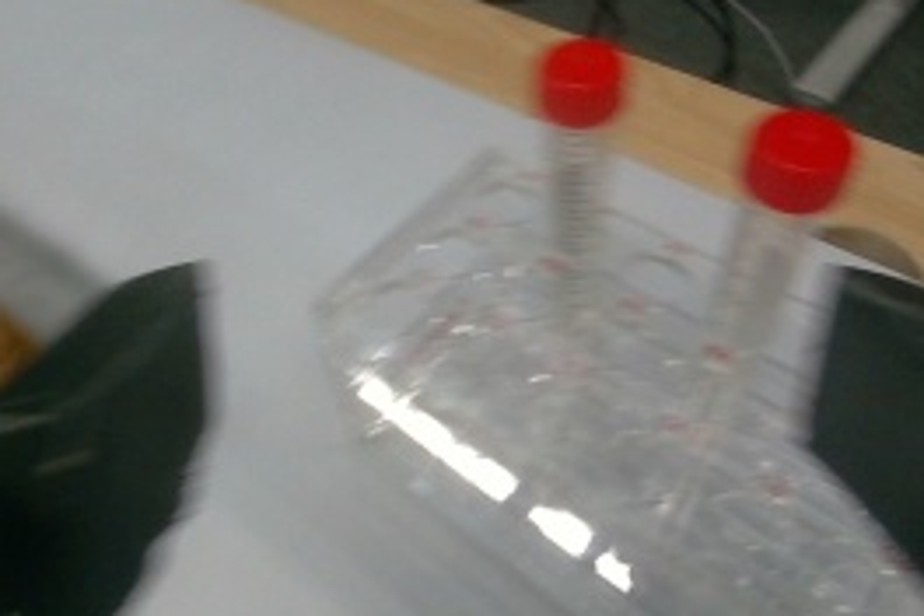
Estimate the camera's range to the red cap located at column 803, row 152. ~144 millimeters
I need the width of the red cap located at column 803, row 152. ~18 millimeters
